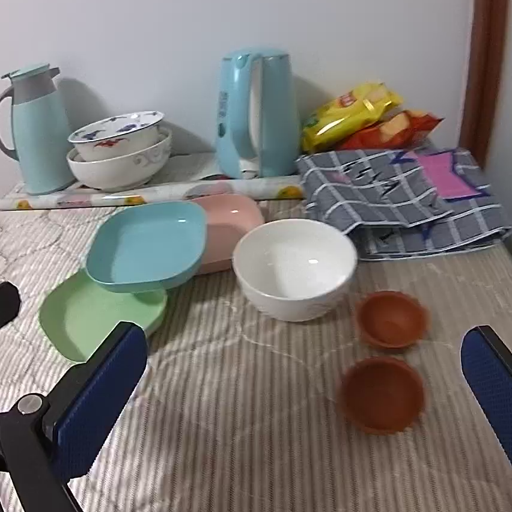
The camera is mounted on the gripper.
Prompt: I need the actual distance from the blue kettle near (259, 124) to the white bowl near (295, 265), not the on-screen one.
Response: about 23.6 centimetres

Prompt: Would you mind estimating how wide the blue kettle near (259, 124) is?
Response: about 12.4 centimetres

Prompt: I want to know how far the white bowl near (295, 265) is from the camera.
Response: about 41.0 centimetres

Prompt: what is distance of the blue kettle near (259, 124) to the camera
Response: about 53.3 centimetres

